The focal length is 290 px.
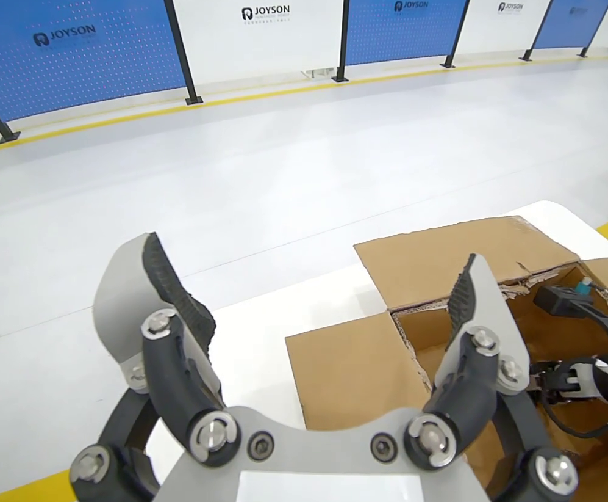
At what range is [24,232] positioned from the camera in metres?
1.504

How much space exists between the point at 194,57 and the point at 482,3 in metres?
2.972

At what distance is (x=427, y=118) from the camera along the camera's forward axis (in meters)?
2.313

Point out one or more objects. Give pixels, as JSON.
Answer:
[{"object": "box", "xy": [480, 247]}]

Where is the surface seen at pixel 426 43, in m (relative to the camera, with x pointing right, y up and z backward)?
(1.260, 2.142, -2.803)

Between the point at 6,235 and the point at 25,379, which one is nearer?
the point at 25,379

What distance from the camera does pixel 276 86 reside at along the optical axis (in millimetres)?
2658

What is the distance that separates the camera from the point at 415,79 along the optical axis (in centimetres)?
285.1

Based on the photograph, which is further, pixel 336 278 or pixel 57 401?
pixel 57 401

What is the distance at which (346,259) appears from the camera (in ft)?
4.558

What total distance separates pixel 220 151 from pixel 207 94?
0.876 meters

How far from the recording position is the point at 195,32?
2.106m

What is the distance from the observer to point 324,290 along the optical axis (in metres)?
0.539

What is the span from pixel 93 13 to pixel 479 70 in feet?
12.065

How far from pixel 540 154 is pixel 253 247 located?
7.302 ft

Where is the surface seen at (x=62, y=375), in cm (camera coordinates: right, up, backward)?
(-89.4, -45.9, -107.5)

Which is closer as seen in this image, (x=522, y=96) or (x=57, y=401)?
(x=57, y=401)

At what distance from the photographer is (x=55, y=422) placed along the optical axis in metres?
0.977
